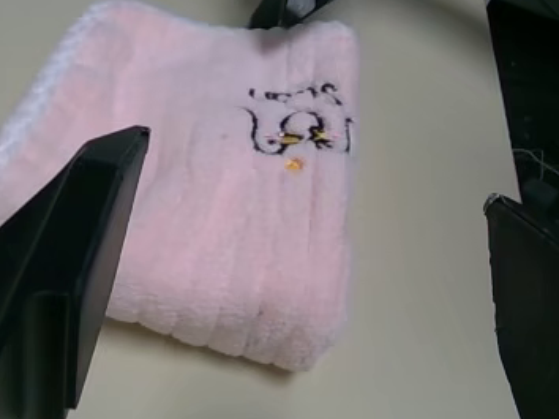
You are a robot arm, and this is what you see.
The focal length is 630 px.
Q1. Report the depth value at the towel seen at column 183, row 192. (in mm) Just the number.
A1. 225

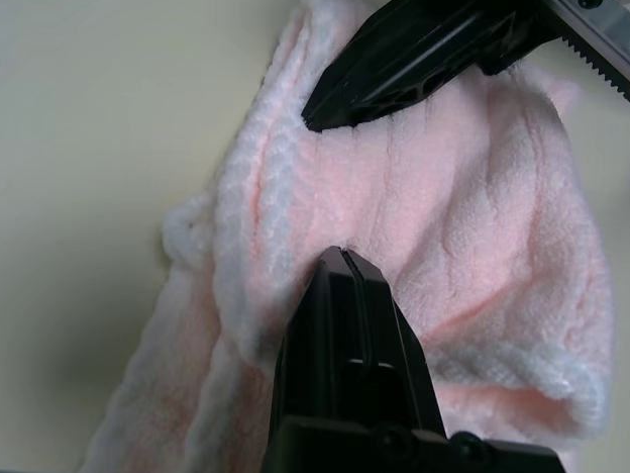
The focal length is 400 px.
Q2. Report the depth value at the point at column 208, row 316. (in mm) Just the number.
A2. 126

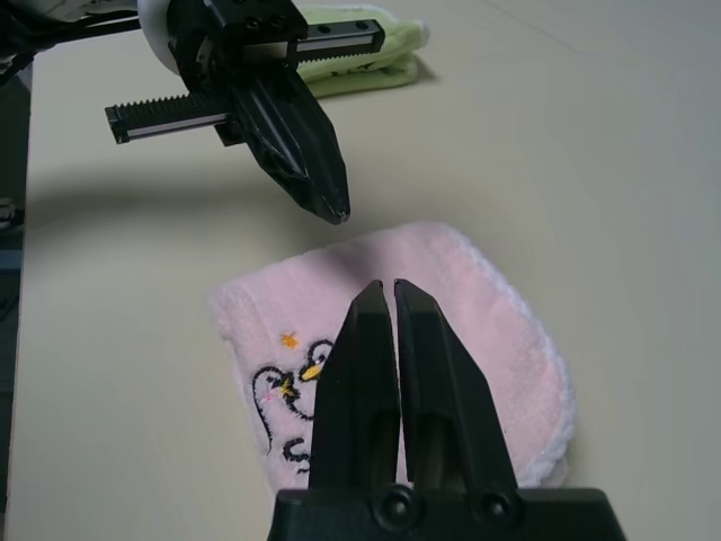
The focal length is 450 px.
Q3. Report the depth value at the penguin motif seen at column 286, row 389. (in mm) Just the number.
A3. 237

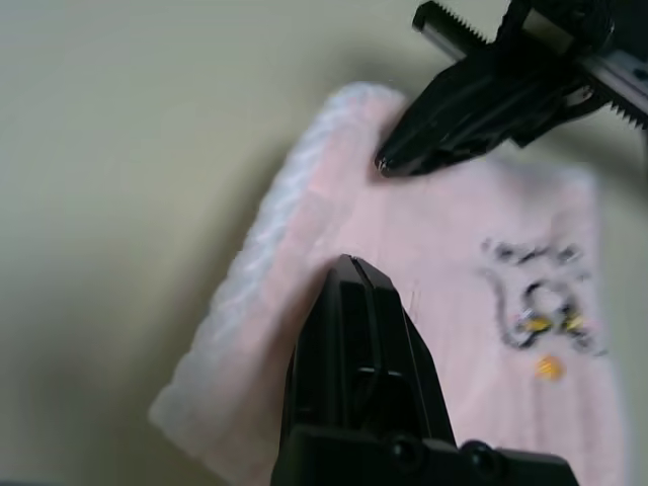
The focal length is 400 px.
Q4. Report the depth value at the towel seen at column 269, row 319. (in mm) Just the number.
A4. 115

